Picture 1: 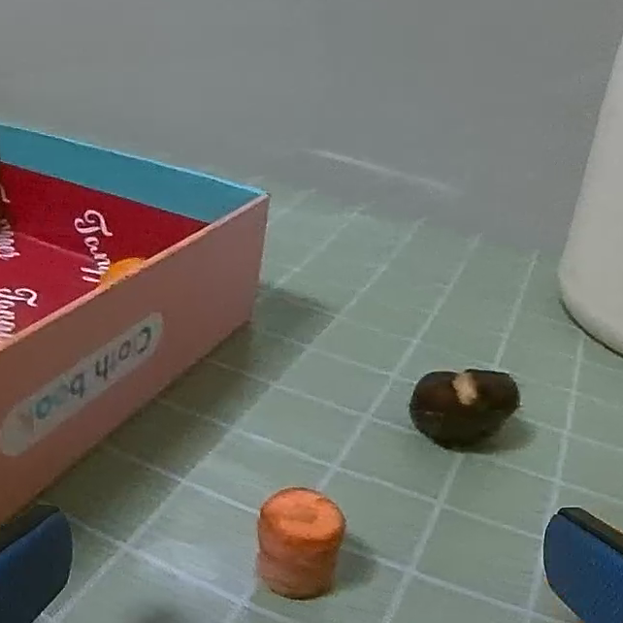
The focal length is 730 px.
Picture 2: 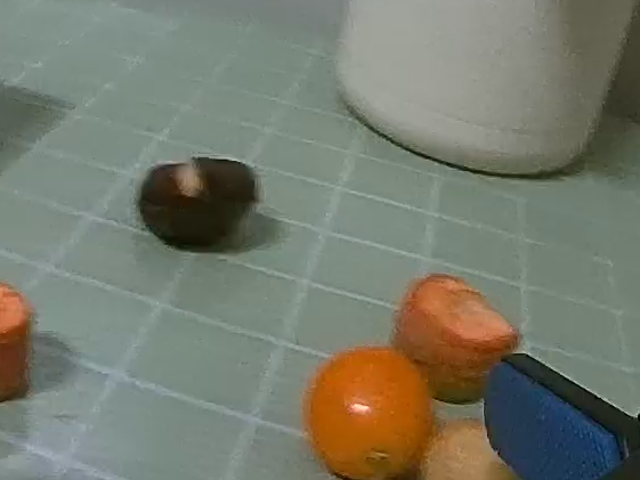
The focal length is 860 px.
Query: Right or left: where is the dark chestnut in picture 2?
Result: left
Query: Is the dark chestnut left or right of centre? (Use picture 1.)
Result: right
